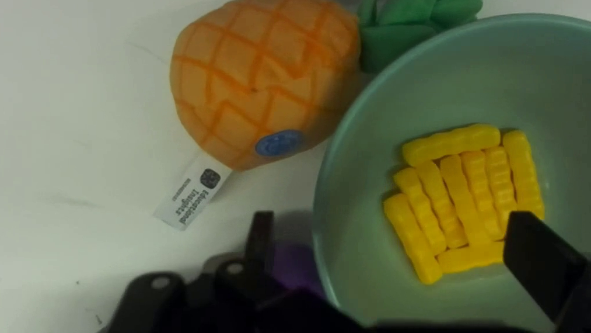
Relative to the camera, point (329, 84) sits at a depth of 0.19 m.
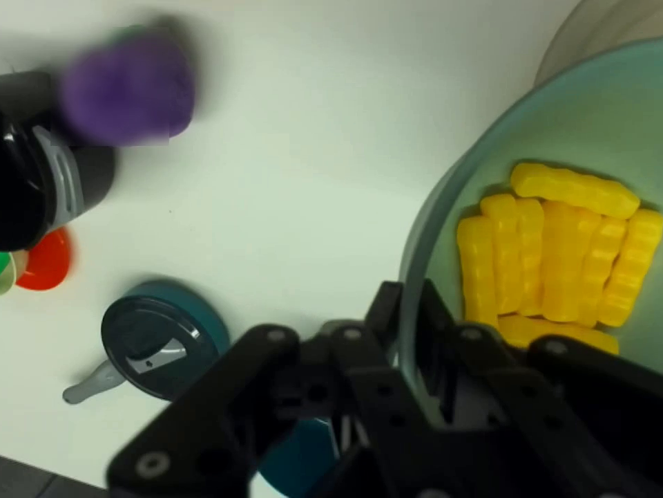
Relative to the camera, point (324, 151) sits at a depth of 0.35 m.
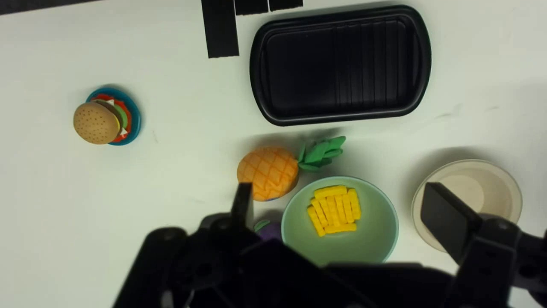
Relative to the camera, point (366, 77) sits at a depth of 0.47 m.
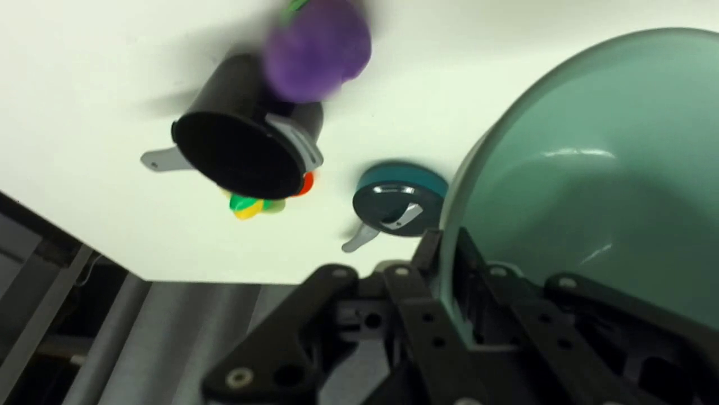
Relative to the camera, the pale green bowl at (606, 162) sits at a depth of 0.19 m.
